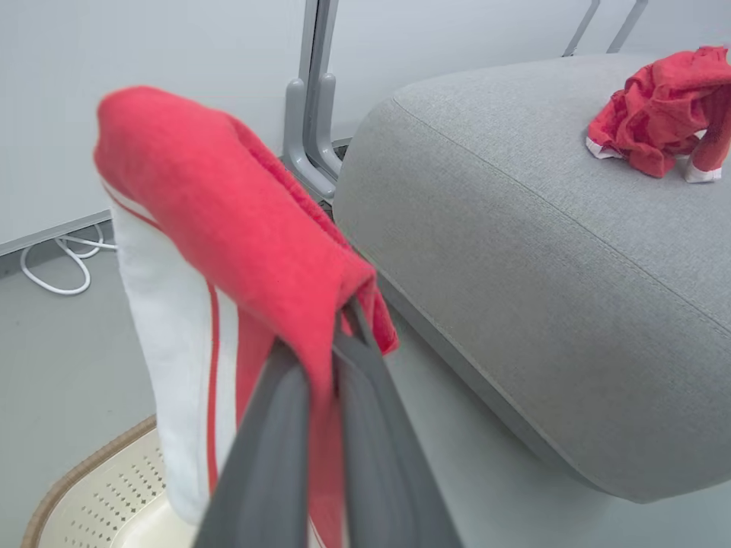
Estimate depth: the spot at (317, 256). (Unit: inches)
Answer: I'd estimate 3.4 inches.
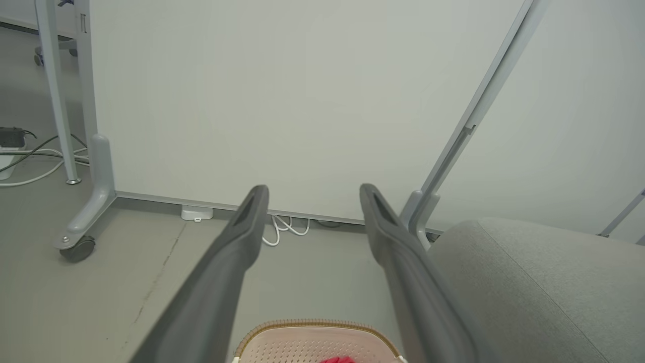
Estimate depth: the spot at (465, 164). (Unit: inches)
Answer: I'd estimate 33.3 inches.
